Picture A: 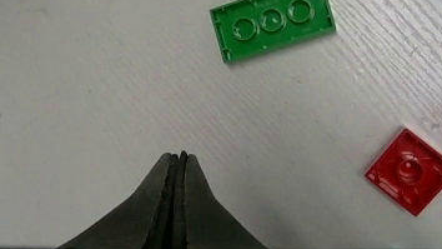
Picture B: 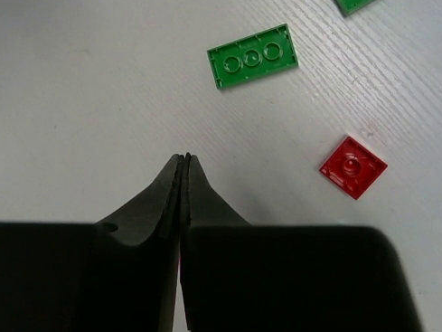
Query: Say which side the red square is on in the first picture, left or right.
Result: Right.
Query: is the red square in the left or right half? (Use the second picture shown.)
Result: Right.
